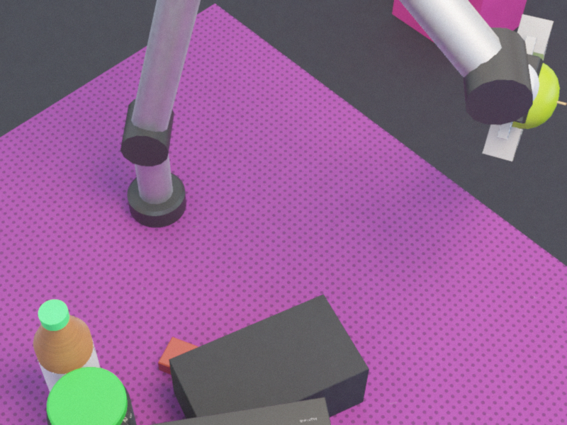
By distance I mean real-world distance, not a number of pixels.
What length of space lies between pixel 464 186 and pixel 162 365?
1.407m

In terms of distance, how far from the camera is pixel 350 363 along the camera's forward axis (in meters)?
1.130

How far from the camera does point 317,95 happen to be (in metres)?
1.488

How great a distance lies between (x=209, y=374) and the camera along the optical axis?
3.668ft

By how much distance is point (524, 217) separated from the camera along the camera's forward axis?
2403 mm

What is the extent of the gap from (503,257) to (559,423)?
23.8cm

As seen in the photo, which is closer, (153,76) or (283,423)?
(283,423)

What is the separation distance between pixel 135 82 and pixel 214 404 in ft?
1.923

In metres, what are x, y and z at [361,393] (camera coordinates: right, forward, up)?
(0.091, 1.170, -0.211)

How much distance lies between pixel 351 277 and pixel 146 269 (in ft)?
0.874

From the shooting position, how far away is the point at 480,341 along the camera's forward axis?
4.092 feet

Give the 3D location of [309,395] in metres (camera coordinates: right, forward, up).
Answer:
(0.028, 1.105, -0.202)

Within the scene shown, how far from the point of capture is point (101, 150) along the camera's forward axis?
55.81 inches

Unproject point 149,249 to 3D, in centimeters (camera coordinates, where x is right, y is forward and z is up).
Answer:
(-17.7, 131.9, -4.9)

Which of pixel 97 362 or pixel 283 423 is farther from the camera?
pixel 97 362

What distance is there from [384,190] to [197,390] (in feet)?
1.408

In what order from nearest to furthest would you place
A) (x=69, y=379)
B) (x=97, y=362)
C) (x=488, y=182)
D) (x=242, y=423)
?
1. (x=242, y=423)
2. (x=69, y=379)
3. (x=97, y=362)
4. (x=488, y=182)

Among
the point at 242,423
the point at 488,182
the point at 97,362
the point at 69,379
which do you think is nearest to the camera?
the point at 242,423

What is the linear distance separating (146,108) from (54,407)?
35.8 cm

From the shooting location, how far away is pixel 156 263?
1.307 m

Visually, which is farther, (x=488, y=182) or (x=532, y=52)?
(x=488, y=182)

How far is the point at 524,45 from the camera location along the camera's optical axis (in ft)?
2.933

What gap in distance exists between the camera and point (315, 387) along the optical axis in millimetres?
1111
